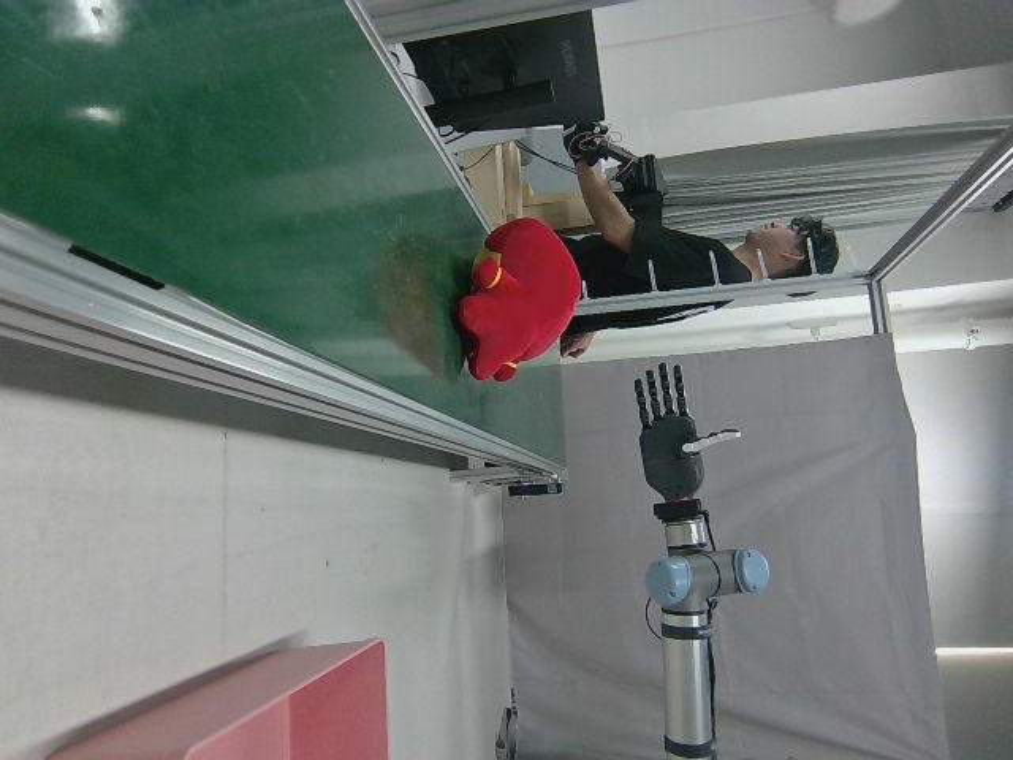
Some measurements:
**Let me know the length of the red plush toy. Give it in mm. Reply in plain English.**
At full length, the red plush toy measures close to 173 mm.

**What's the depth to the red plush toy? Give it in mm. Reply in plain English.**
The red plush toy lies at roughly 738 mm from the camera.

